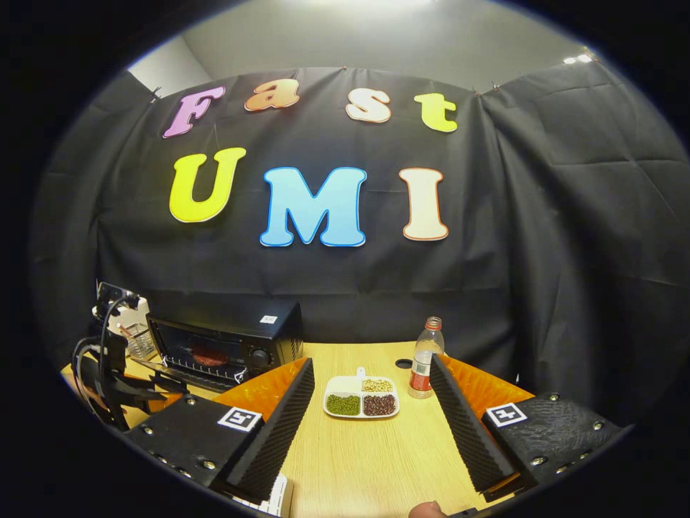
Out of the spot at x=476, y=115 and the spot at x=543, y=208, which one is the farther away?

The spot at x=476, y=115.

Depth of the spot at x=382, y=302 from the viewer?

69.7 cm.

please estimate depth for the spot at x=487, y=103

75.3 cm.

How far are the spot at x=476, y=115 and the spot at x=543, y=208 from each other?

60.8 cm.

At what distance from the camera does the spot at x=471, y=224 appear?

72.1 cm.

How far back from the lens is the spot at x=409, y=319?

69.6 cm.

